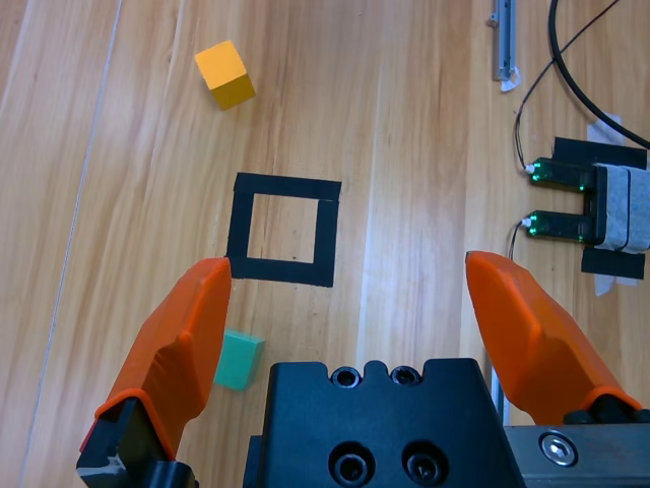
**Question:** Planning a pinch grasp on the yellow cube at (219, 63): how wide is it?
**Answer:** 37 mm

